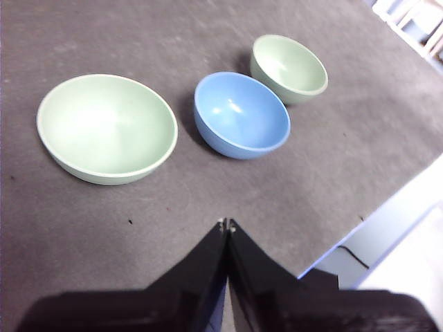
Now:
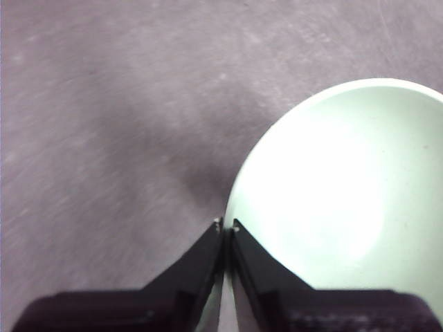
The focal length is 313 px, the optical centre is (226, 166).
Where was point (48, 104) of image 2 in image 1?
[35, 21]
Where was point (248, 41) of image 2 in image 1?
[197, 24]
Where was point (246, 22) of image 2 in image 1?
[196, 14]
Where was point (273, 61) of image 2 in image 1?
[214, 39]
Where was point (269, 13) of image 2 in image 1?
[213, 14]
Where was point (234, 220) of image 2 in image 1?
on the gripper
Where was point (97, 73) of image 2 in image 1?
[78, 13]
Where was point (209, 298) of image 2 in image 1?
on the gripper
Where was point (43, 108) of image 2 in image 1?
[30, 23]
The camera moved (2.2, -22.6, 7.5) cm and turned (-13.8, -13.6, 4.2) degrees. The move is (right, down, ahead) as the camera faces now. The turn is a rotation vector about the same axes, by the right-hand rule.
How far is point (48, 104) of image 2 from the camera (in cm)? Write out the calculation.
Match in image 1: (35, 21)
Lens distortion: small
Corrected for the turn = (35, 21) rotated by (13.8, 13.6, -4.2) degrees = (94, -46)
Disparity in y = -46 − 104 = -150 px
Pixels from centre = -46 − 166 = -212 px
Depth = (focal length × move down − pixels from centre × move ahead) ÷ disparity = (313 × (-22.6) − (-212) × 7.5) ÷ (-150) = (-7073.8 − (-1590)) ÷ (-150) = -5483.8 ÷ (-150) = 36.6 cm
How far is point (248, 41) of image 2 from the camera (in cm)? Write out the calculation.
Match in image 1: (197, 24)
Lens distortion: small
Corrected for the turn = (197, 24) rotated by (13.8, 13.6, -4.2) degrees = (258, -81)
Disparity in y = -81 − 41 = -122 px
Pixels from centre = -81 − 166 = -247 px
Depth = (focal length × move down − pixels from centre × move ahead) ÷ disparity = (313 × (-22.6) − (-247) × 7.5) ÷ (-122) = (-7073.8 − (-1852.5)) ÷ (-122) = -5221.3 ÷ (-122) = 42.8 cm
